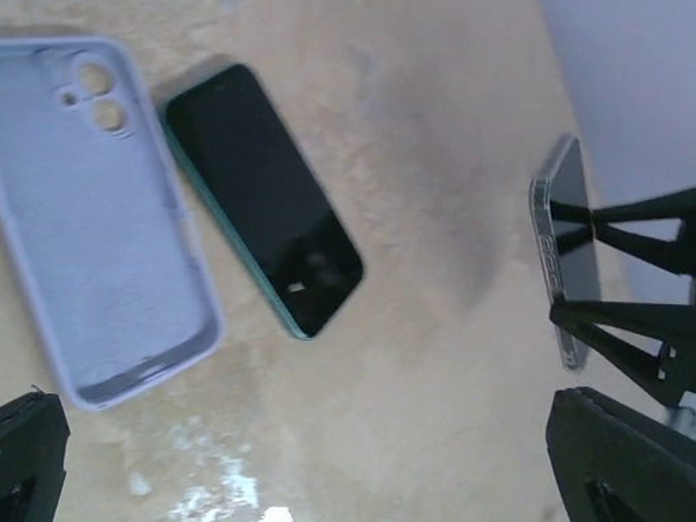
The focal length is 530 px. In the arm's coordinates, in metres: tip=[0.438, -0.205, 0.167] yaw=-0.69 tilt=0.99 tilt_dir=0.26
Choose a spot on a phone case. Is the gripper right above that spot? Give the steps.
Phone case: at (69, 146)
Spot straight below the gripper: (53, 409)
Error right in the picture: about -0.009 m (measured parallel to the ground, though from here the point appears right of the landing spot)
Error up in the picture: about 0.107 m
Picture right, in the arm's axes = (cos(yaw), sin(yaw)) = (cos(-0.69), sin(-0.69)) = (0.771, -0.637)
Picture up, in the arm's axes = (-sin(yaw), cos(yaw)) = (0.637, 0.771)
Move = error right * picture right + error up * picture up = -0.009 * (0.771, -0.637) + 0.107 * (0.637, 0.771) = (0.061, 0.088) m
Goal = tip + move = (0.438, -0.205) + (0.061, 0.088) = (0.499, -0.117) m
Distance to move = sqrt(0.061^2 + 0.088^2) = 0.107 m
Lined up (within 0.02 m)? 0.107 >= 0.02, so no
